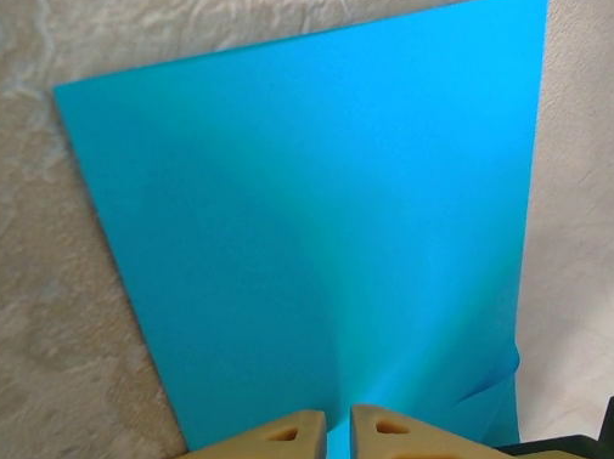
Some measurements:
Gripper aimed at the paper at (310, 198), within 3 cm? nope
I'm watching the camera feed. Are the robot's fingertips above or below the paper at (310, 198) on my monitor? below
